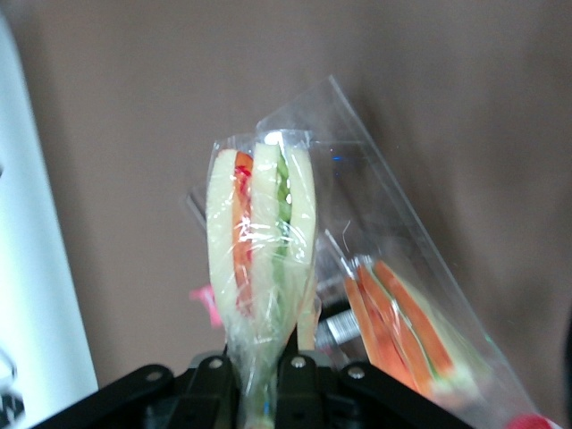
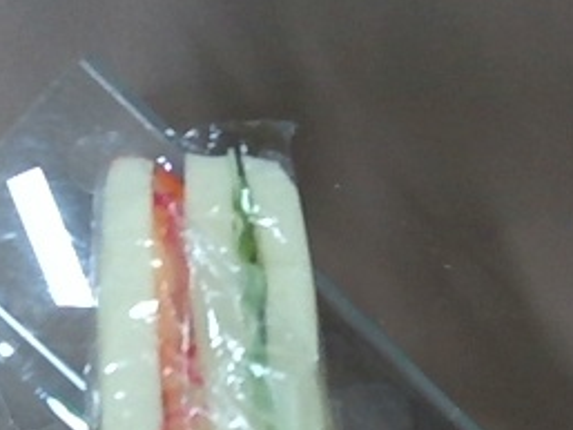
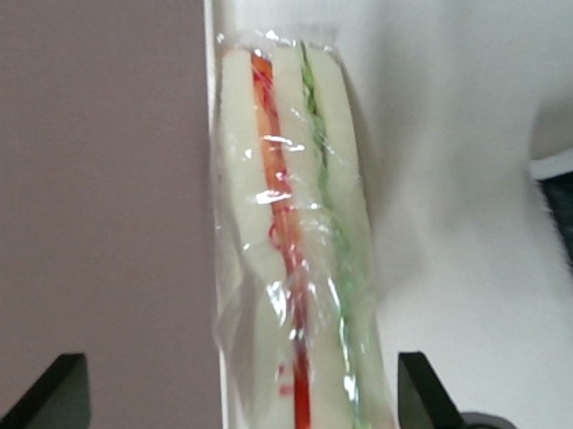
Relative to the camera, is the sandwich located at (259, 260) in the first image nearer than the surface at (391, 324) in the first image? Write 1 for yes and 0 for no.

1

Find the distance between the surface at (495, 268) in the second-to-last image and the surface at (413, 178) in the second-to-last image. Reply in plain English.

The Euclidean distance from the surface at (495, 268) in the second-to-last image to the surface at (413, 178) in the second-to-last image measures 5.5 centimeters.

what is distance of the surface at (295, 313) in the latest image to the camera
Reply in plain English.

The surface at (295, 313) in the latest image lies at roughly 18.8 centimeters from the camera.

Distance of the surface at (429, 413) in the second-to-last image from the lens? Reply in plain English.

The z-distance from the camera to the surface at (429, 413) in the second-to-last image is 39.3 centimeters.

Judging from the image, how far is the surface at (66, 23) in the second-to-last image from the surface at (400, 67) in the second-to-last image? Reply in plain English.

The vector from the surface at (66, 23) in the second-to-last image to the surface at (400, 67) in the second-to-last image has a length of 14.5 centimeters.

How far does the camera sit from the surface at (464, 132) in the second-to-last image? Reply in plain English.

The surface at (464, 132) in the second-to-last image lies at roughly 38.6 centimeters from the camera.

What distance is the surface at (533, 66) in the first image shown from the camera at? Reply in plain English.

Relative to the camera, the surface at (533, 66) in the first image shown sits at a depth of 37.5 centimeters.

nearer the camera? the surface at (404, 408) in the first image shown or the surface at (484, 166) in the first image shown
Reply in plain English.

When the surface at (404, 408) in the first image shown and the surface at (484, 166) in the first image shown are compared by distance to the camera, the closer is the surface at (404, 408) in the first image shown.

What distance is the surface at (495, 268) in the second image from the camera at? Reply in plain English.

The z-distance from the camera to the surface at (495, 268) in the second image is 39.1 centimeters.

